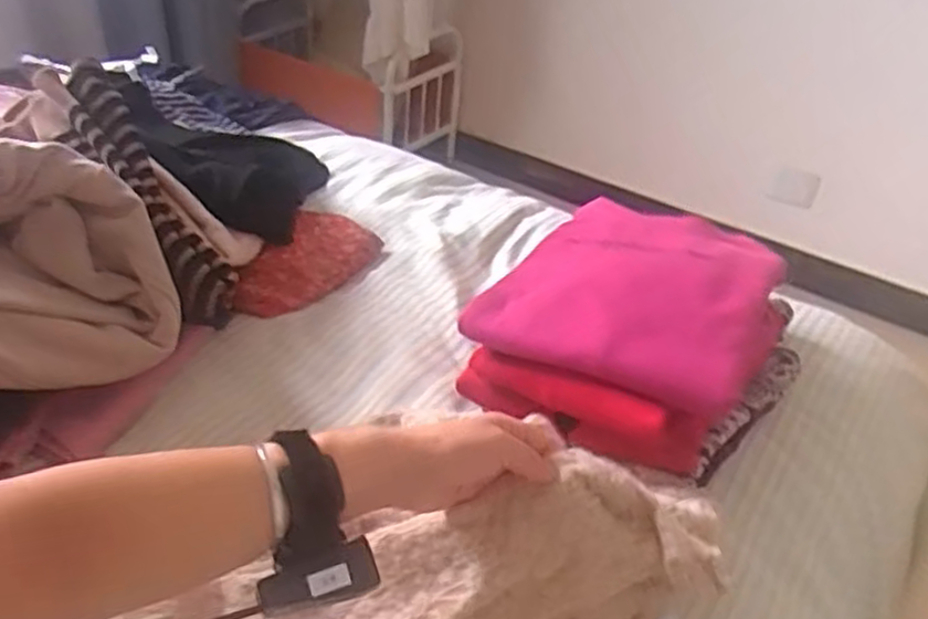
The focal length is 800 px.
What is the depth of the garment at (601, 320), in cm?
71.5
